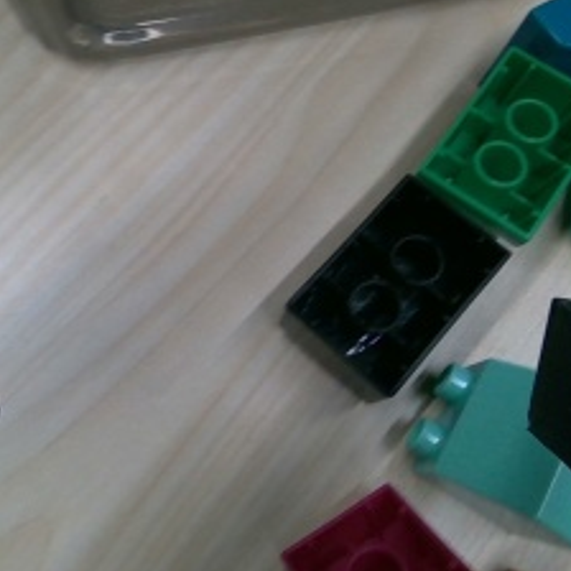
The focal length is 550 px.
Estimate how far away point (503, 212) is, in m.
0.144
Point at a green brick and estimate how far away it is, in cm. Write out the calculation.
Pixel: (516, 141)
Edge pixels: (468, 106), (570, 181)
Apparent size = sqrt((570 - 468)^2 + (181 - 106)^2) = 127 px
Actual size ≈ 3.2 cm
Depth = focal length * actual size / apparent size = 550 * 3.2 / 127 = 13.9 cm
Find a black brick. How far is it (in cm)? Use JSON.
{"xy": [396, 286], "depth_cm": 13.7}
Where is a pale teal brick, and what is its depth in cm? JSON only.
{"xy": [508, 449], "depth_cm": 11.9}
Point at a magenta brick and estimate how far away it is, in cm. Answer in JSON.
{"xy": [378, 562], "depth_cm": 12.1}
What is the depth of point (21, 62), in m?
0.180
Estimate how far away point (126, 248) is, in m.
0.161
